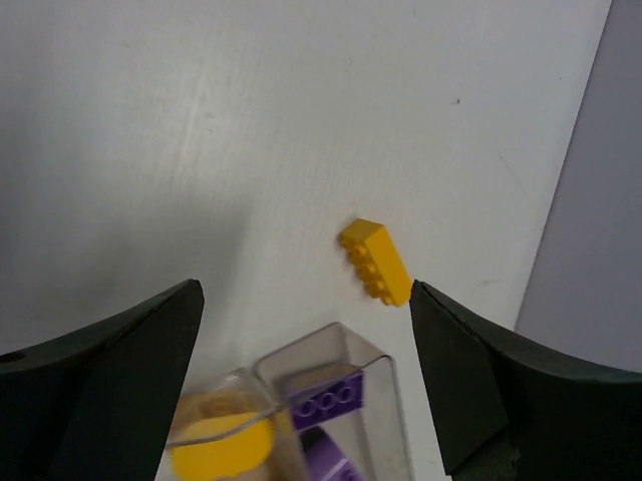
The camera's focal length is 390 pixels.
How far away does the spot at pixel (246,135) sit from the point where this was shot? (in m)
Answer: 0.239 m
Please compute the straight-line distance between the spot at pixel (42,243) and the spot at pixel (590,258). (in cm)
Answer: 43.1 cm
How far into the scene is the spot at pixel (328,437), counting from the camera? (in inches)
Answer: 11.4 in
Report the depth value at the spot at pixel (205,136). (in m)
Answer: 0.227 m
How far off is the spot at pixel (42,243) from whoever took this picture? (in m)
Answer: 0.200 m
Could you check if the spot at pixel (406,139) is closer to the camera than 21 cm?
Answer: no
